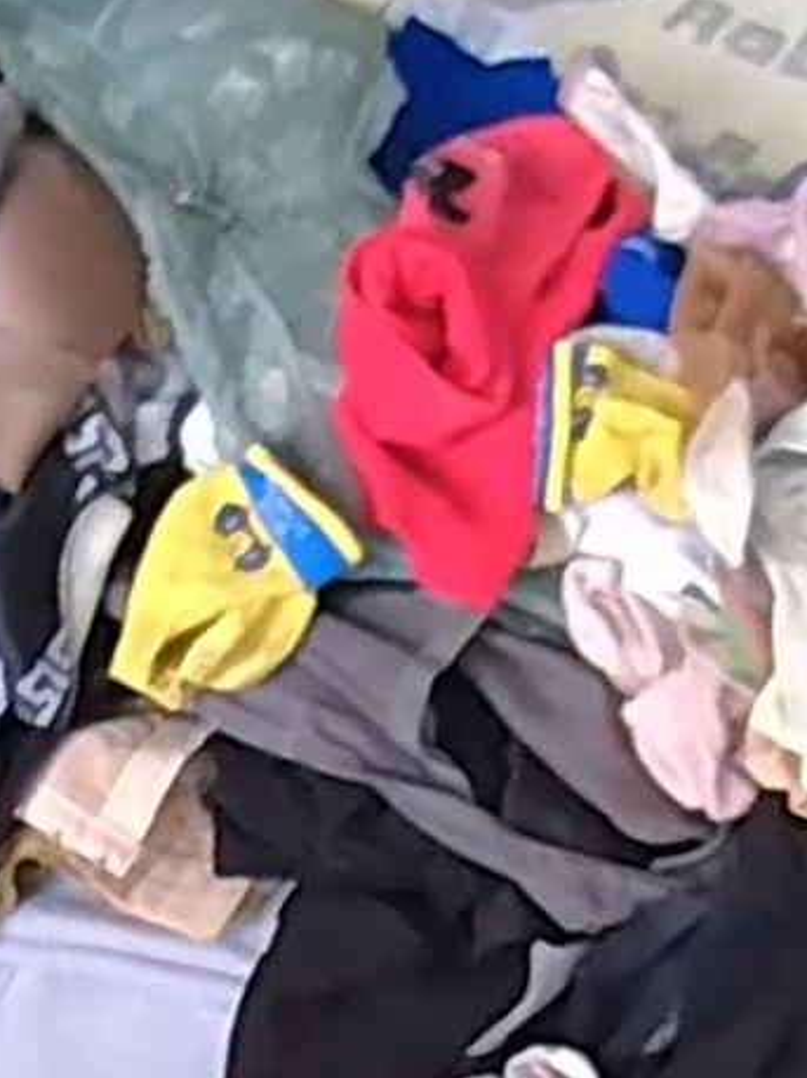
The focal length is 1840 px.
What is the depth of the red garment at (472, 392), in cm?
67.5
